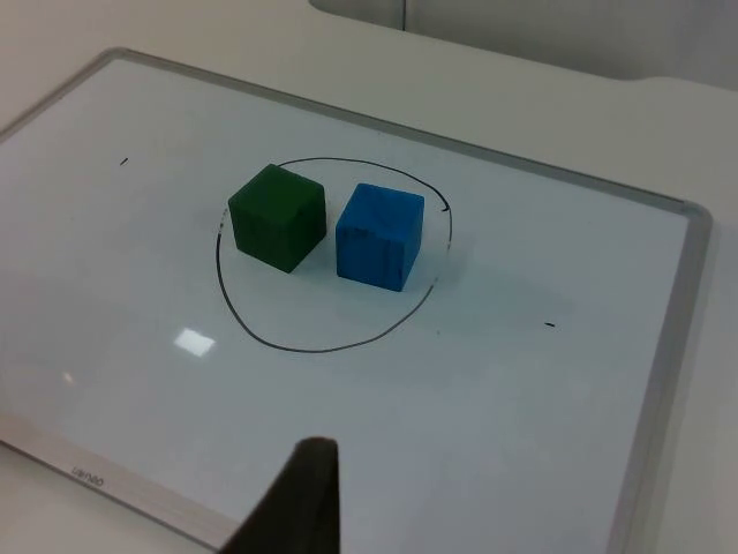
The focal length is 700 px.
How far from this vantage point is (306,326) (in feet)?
1.583

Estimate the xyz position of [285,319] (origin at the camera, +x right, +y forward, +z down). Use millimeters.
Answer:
(-57, 486, 15)

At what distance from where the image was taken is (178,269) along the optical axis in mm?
518

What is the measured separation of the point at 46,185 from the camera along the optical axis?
58.1cm

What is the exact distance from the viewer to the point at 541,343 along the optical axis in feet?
1.556

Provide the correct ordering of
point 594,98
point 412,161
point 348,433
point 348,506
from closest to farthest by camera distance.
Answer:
point 348,506, point 348,433, point 412,161, point 594,98

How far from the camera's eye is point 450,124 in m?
0.649

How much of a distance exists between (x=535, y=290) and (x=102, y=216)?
33.9cm

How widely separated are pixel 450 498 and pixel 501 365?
101mm

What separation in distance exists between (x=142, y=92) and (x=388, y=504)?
18.56 inches

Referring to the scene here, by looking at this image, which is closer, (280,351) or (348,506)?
(348,506)

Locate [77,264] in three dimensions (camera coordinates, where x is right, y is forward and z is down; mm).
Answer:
(-213, 522, -24)

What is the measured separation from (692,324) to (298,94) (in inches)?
16.05

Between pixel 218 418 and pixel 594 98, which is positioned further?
pixel 594 98

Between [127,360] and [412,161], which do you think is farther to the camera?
[412,161]

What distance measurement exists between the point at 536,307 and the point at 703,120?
0.302 meters

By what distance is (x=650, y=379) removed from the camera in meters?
0.457

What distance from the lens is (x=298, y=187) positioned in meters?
0.501

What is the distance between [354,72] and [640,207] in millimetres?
310

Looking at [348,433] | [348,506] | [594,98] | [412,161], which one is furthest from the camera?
[594,98]

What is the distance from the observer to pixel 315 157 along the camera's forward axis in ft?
1.990

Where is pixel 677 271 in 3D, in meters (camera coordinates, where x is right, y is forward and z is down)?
(0.228, 0.521, -0.018)

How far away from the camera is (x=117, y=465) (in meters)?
0.414
